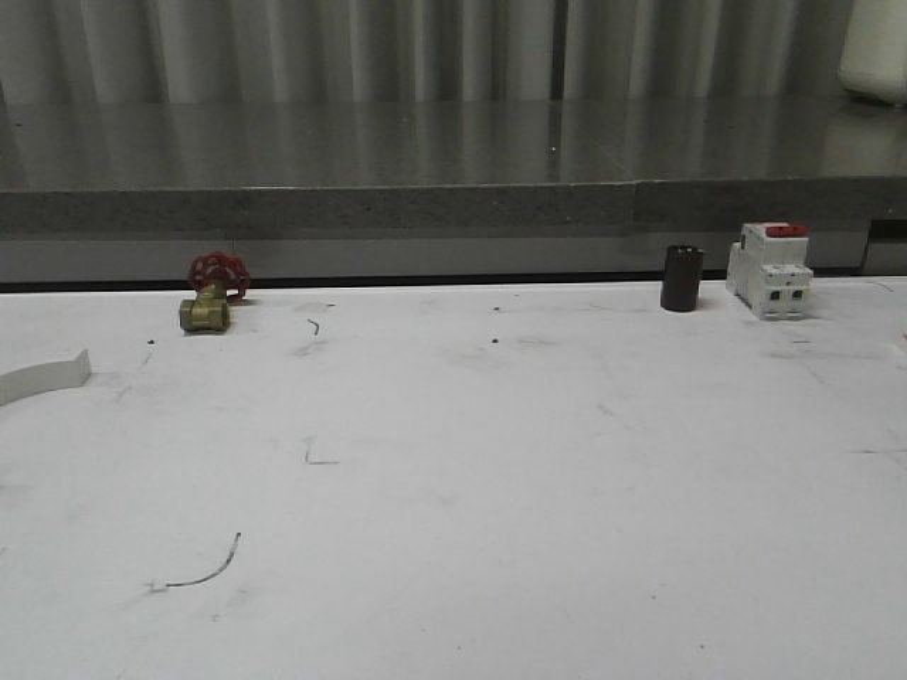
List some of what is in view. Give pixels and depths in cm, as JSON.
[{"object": "dark brown cylinder coupling", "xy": [680, 281], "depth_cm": 57.8}, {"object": "white rice cooker appliance", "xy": [873, 60], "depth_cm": 101.6}, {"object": "grey stone countertop", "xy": [70, 169], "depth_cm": 127.9}, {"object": "brass valve red handwheel", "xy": [220, 281], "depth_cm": 60.3}]
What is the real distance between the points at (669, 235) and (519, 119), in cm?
66.2
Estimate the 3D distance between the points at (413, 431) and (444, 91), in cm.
96.9
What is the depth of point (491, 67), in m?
1.24
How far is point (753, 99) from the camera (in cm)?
126.2
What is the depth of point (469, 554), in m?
0.33
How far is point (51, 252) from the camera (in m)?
0.65
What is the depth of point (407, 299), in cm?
63.4
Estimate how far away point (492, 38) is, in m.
1.24
